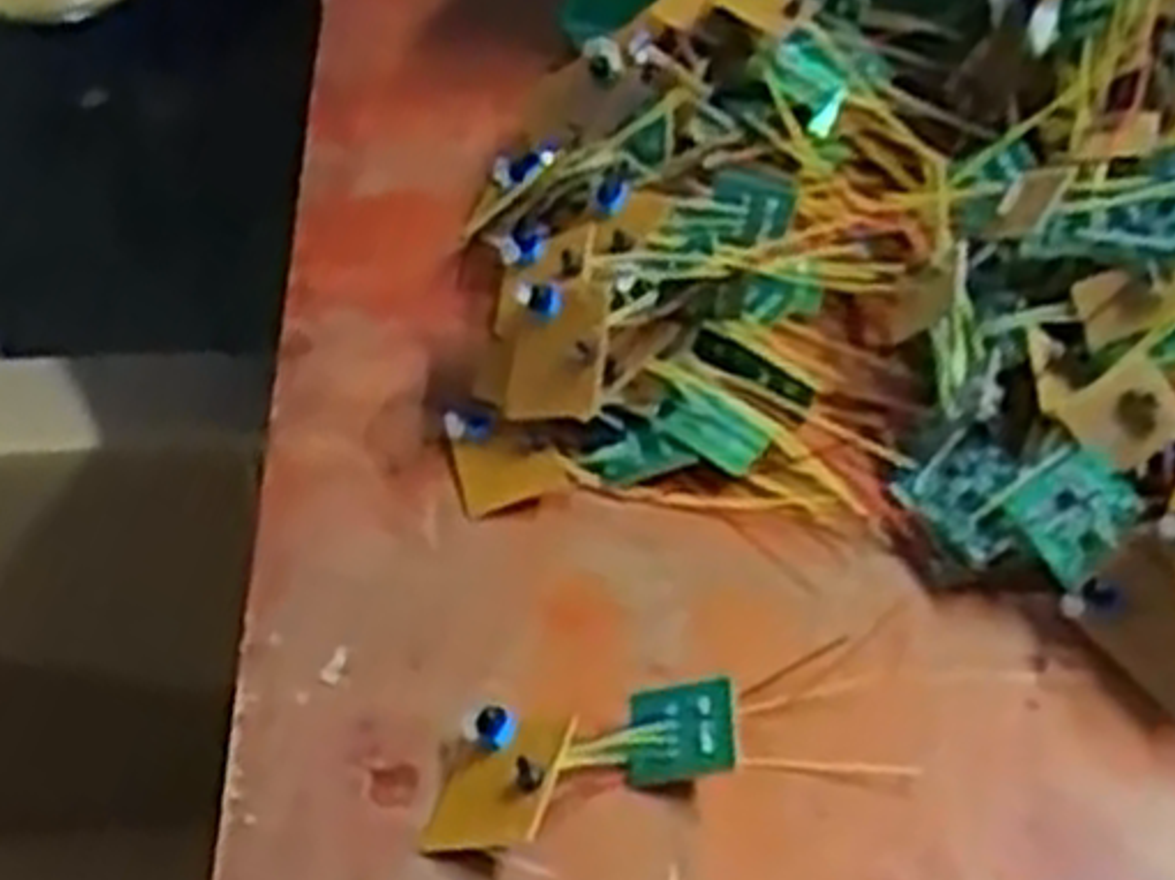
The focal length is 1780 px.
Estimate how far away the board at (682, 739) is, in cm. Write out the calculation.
Endpoints: (626, 750), (738, 750)
Physical size ≈ 2.8 cm
Size in pixels = 738 − 626 = 112 px
Depth = focal length × physical size / size in pixels = 1780 × 2.8 / 112 = 44.5 cm
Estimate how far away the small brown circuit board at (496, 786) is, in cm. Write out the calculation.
Endpoints: (420, 851), (574, 723)
Physical size ≈ 4.9 cm
Size in pixels = √((574 − 420)² + (851 − 723)²) = 200 px
Depth = focal length × physical size / size in pixels = 1780 × 4.9 / 200 = 43.6 cm
